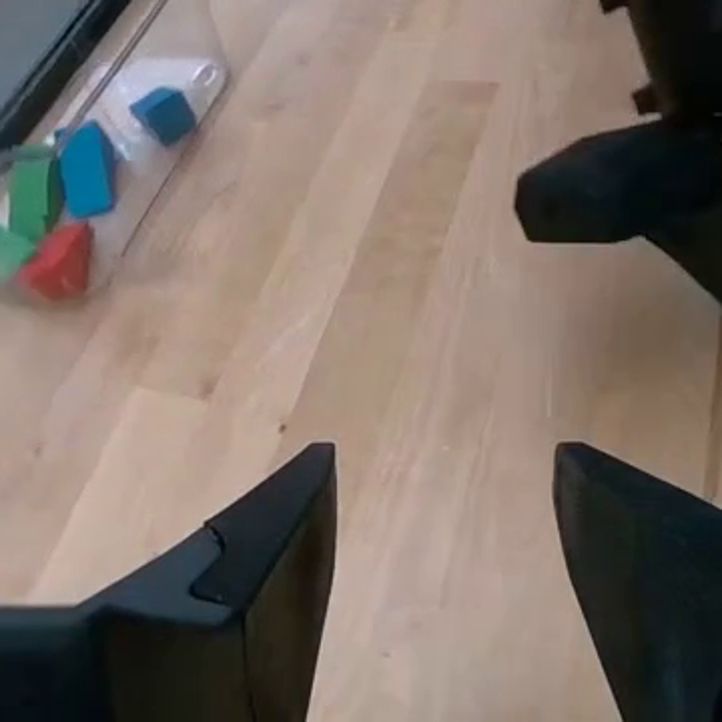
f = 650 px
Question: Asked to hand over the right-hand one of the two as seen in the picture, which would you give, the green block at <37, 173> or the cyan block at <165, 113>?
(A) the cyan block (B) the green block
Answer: (A) the cyan block

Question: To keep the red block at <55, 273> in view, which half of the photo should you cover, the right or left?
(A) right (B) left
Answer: (A) right

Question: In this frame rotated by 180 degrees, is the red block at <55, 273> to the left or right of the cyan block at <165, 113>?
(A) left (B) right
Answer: (B) right

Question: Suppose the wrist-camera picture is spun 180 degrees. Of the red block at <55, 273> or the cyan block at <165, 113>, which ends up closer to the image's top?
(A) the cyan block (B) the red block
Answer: (B) the red block

